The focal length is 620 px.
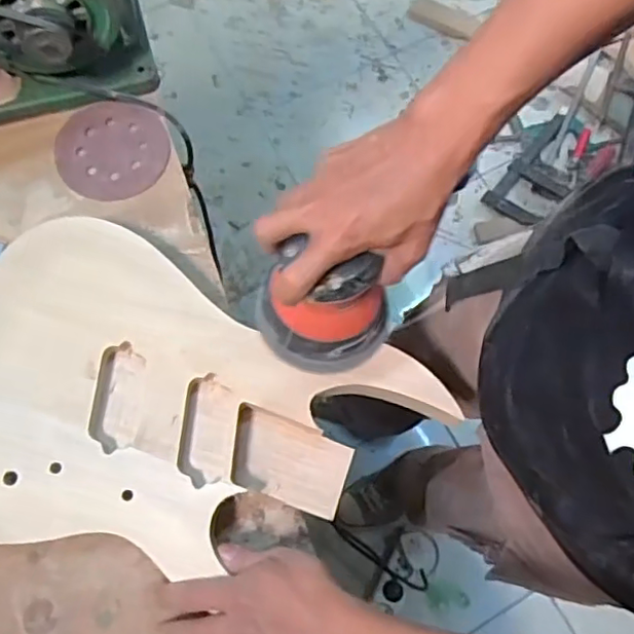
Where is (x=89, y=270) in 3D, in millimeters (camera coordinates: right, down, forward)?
(-208, -42, 563)

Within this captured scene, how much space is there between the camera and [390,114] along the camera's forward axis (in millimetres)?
1553

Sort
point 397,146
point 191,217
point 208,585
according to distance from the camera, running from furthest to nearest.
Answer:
point 191,217 > point 208,585 > point 397,146

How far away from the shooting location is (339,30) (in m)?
1.560

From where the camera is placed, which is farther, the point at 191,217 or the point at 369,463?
the point at 369,463

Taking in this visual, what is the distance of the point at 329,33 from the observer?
5.097 feet

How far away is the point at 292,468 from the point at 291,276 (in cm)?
21.4

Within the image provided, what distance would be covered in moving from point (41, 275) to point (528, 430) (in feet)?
1.412

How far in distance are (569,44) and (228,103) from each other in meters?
1.212

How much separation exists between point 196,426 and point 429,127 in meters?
0.320

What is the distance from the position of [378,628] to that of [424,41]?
148.2 cm

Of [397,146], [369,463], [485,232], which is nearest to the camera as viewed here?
[397,146]

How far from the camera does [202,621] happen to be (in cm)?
49.0

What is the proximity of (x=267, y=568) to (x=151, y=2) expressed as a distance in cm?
146.7

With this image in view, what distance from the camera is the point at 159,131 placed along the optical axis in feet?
2.184

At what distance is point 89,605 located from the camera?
0.533 meters

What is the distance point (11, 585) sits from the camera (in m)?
0.530

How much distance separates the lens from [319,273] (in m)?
0.421

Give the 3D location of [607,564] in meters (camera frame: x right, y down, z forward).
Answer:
(0.197, 0.168, 0.434)

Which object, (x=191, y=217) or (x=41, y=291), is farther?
(x=191, y=217)

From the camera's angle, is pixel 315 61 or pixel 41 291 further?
pixel 315 61

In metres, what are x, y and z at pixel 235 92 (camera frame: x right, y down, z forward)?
(-0.195, -0.538, 1.482)

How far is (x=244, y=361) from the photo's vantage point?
550 mm
